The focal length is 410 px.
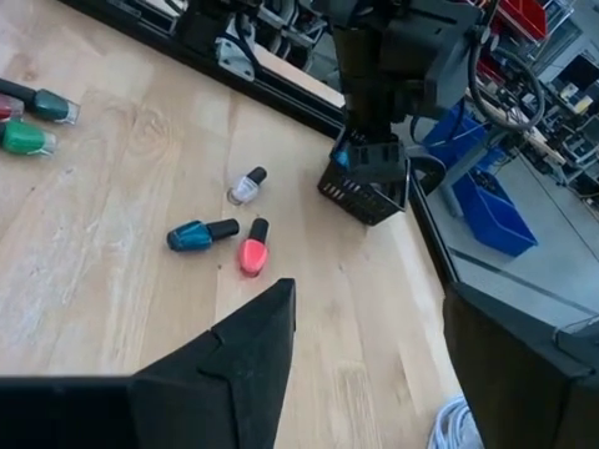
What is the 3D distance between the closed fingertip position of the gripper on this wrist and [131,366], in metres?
0.197

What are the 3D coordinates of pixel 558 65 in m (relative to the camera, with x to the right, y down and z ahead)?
(2.972, -1.827, 4.403)

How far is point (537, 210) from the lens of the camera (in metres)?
4.195

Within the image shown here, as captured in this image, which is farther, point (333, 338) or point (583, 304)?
point (583, 304)

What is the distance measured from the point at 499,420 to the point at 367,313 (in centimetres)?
32.8

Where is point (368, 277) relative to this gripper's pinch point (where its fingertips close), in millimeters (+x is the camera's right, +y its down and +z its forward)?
(58, 38, 328)

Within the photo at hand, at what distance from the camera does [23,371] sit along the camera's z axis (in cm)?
22.0

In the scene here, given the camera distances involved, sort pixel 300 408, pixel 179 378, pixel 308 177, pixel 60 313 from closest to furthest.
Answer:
pixel 179 378, pixel 60 313, pixel 300 408, pixel 308 177

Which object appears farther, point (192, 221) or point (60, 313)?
point (192, 221)

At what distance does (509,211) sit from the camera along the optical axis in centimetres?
302.7

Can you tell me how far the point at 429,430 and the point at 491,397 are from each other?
1.013ft

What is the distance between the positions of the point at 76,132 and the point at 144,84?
0.124 m

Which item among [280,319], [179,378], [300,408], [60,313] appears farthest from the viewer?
[300,408]

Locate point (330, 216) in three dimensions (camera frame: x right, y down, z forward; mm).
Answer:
(37, -9, 475)

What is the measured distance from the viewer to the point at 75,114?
0.354 m

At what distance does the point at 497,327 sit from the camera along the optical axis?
7.4 cm

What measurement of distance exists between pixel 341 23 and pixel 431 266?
327 millimetres

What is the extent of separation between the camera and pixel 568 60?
4345mm

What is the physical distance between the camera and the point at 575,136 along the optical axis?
14.898ft

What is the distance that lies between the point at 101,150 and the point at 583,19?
5.851 meters

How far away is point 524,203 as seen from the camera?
4085mm

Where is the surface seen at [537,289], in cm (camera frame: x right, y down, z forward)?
(178.5, 49.2, 288.7)

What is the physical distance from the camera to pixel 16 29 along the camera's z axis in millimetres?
393

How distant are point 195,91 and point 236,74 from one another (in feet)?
0.234

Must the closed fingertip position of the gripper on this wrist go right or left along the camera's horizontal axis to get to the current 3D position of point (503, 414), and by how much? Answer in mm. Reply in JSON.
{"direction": "right", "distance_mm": 20}

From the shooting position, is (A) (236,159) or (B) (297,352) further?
(A) (236,159)

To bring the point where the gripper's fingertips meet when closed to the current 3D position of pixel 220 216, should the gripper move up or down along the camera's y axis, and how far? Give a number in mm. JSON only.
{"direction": "up", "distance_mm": 27}
